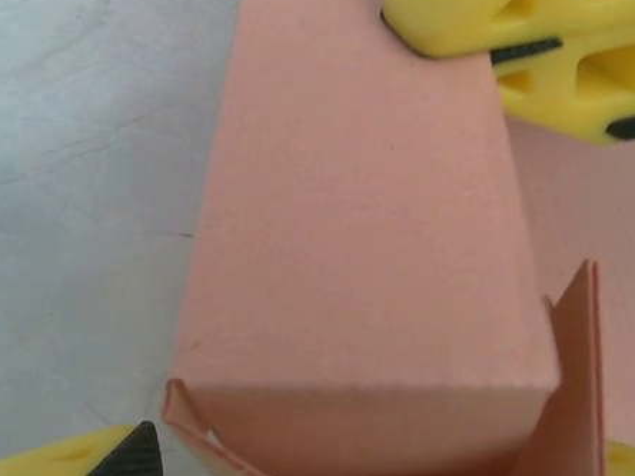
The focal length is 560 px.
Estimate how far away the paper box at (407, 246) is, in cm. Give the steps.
Physical size ≈ 4.0 cm
Opposite edges: (202, 207), (533, 270)
Size in pixels = √((533 - 202)² + (270 - 207)²) = 337 px
Distance = focal length · physical size / size in pixels = 560 · 4.0 / 337 = 6.6 cm
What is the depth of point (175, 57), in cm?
23.1
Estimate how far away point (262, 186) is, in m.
0.072
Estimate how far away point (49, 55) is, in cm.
22.4
